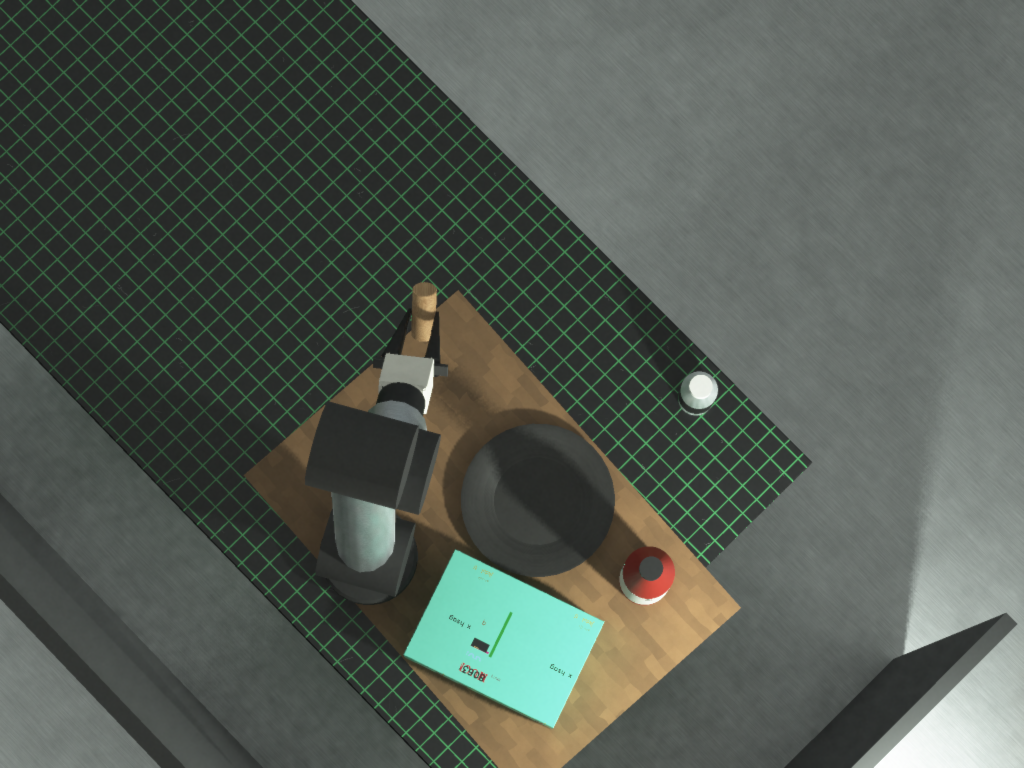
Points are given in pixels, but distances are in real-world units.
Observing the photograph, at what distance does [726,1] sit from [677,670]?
1124 millimetres

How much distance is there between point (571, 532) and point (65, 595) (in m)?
0.723

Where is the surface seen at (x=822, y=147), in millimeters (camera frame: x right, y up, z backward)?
(518, 395, -4952)

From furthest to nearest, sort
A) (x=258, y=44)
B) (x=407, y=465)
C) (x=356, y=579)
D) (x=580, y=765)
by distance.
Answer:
(x=580, y=765) > (x=258, y=44) > (x=356, y=579) > (x=407, y=465)

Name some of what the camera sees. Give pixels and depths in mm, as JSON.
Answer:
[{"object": "cylinder", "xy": [423, 310], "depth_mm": 3700}]

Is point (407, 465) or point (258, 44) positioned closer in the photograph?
point (407, 465)

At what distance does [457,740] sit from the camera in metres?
3.905

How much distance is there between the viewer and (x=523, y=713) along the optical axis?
3847mm

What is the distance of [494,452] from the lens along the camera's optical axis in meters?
3.946

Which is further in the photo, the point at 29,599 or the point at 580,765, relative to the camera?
the point at 580,765

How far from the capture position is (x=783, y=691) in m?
4.820

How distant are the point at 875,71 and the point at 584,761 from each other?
1247 mm

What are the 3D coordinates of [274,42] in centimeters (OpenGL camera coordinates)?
(-32.3, 46.5, -404.1)

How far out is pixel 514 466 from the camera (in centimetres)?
395.3

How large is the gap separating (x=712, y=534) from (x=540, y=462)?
0.248 meters

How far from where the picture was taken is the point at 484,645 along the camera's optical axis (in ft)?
12.658

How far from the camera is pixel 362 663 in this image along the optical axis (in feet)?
12.857

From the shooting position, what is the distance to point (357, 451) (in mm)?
3309
